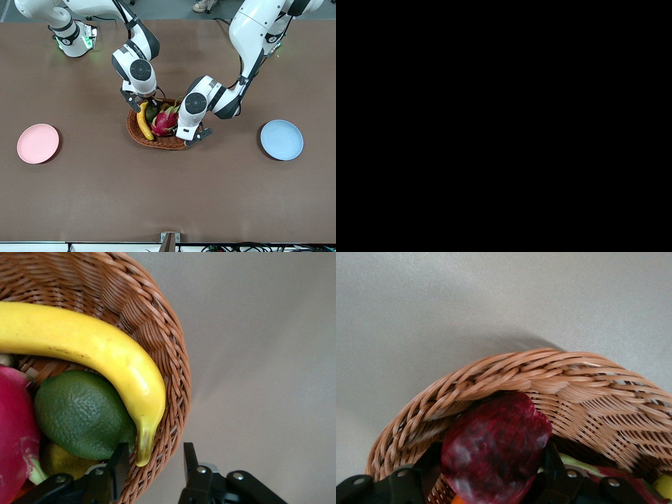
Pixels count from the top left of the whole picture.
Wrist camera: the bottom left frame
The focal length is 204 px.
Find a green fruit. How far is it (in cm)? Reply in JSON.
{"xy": [78, 415], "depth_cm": 13.4}
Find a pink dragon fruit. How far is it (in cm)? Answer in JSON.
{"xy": [13, 436], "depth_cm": 12.2}
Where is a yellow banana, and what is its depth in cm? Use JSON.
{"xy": [90, 342], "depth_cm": 13.6}
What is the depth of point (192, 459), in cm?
13.0
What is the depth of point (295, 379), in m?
0.26
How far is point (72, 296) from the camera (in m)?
0.17
